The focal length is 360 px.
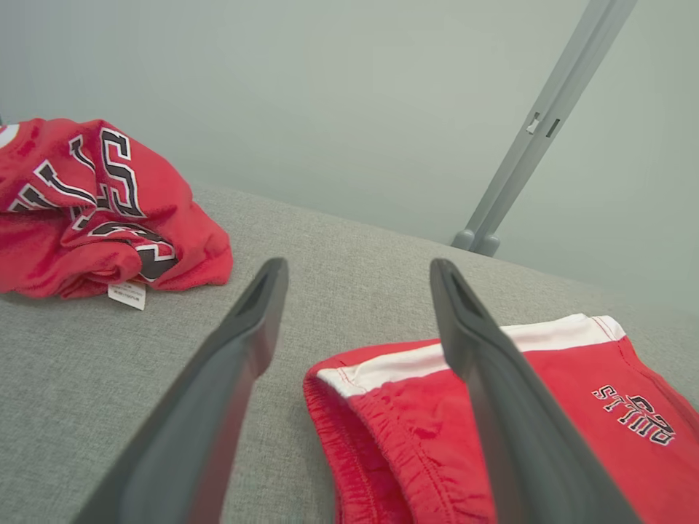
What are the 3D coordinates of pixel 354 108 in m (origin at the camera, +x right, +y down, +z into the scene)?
(0.007, -0.253, 0.578)

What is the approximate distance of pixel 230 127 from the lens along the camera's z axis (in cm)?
60.1

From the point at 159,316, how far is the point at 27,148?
5.16 inches

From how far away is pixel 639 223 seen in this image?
2.297 ft

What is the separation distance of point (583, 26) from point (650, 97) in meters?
0.177

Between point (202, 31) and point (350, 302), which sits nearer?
point (350, 302)

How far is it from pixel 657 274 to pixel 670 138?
0.332 metres

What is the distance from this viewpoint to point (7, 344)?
7.63 inches

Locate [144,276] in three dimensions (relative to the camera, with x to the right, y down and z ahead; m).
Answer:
(-0.133, 0.010, 0.227)

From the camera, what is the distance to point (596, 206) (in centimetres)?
68.2

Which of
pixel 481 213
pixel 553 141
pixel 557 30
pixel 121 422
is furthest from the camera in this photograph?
pixel 481 213

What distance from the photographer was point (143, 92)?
0.565 m

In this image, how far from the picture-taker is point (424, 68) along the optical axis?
538 mm

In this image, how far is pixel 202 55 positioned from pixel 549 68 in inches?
21.19

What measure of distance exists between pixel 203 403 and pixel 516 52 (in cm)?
63.7

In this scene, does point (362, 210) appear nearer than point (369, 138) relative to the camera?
No

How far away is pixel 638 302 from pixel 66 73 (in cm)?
91.5

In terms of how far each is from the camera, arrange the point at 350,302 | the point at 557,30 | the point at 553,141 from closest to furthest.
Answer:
1. the point at 350,302
2. the point at 557,30
3. the point at 553,141

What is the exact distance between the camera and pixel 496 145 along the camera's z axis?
613 millimetres

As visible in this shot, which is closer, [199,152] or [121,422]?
[121,422]

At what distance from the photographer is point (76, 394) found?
18.5 centimetres

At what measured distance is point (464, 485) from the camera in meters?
0.170

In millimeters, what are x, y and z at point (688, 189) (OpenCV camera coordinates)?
(644, -137, 650)
